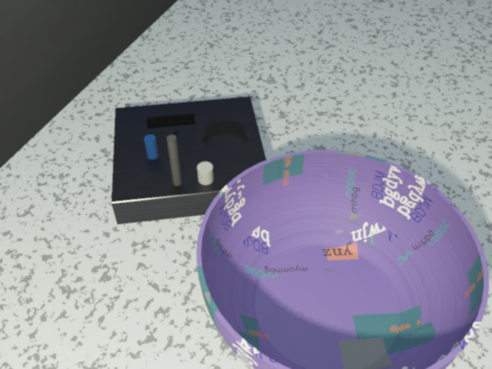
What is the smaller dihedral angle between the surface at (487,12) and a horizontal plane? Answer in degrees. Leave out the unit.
0
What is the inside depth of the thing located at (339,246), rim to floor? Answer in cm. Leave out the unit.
8.2
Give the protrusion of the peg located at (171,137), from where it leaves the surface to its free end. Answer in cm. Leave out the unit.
5.9
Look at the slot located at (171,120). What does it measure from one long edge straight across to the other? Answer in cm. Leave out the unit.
1.9
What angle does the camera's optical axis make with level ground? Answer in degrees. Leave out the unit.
46
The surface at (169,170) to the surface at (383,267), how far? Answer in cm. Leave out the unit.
22.7
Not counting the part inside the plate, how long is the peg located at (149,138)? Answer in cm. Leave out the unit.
2.4
